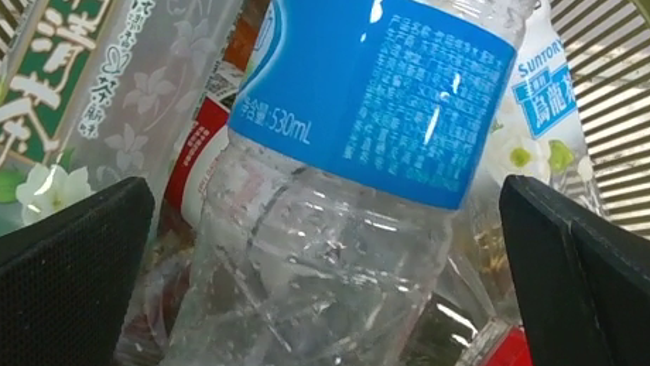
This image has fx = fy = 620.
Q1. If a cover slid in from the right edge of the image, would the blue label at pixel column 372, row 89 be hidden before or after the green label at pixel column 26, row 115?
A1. before

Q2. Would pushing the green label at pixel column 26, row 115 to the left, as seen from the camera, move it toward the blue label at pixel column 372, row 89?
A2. no

